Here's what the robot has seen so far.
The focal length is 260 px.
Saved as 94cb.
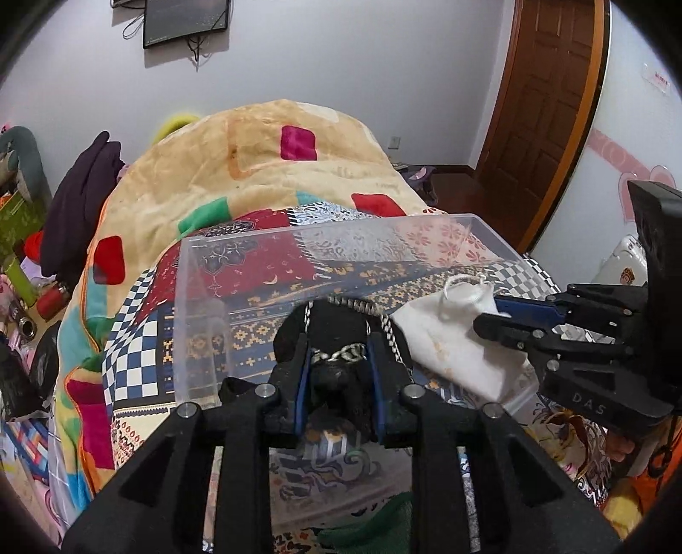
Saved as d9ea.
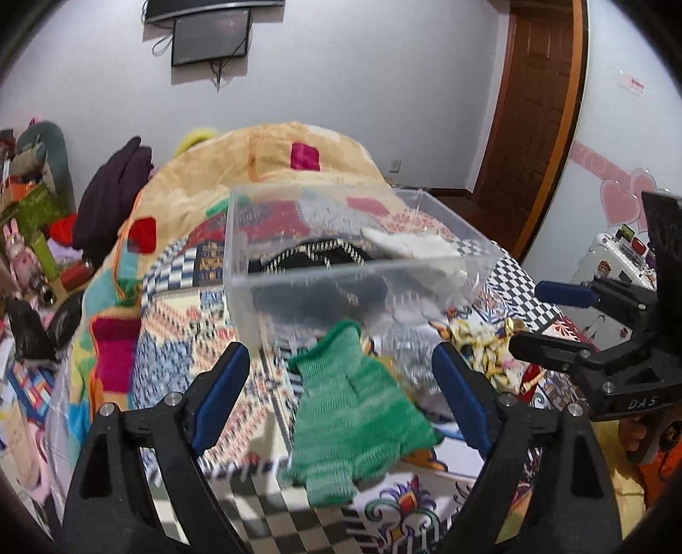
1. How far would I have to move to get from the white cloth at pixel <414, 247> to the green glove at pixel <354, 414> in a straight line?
19.8 cm.
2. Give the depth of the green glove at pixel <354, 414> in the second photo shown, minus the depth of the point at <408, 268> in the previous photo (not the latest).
-14.4 cm.
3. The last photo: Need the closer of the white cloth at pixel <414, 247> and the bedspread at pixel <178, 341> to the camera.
The bedspread.
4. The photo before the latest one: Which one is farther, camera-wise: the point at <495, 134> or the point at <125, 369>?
The point at <495, 134>.
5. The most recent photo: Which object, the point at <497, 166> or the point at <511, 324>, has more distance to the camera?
The point at <497, 166>.
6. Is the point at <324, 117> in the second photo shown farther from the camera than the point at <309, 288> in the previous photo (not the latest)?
Yes.
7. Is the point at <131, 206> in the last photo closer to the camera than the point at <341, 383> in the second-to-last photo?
No.
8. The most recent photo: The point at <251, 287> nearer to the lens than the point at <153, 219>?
Yes.
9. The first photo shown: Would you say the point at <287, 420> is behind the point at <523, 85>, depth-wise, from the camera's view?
No.
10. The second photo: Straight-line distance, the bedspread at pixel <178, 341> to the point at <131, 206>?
58.1 cm.
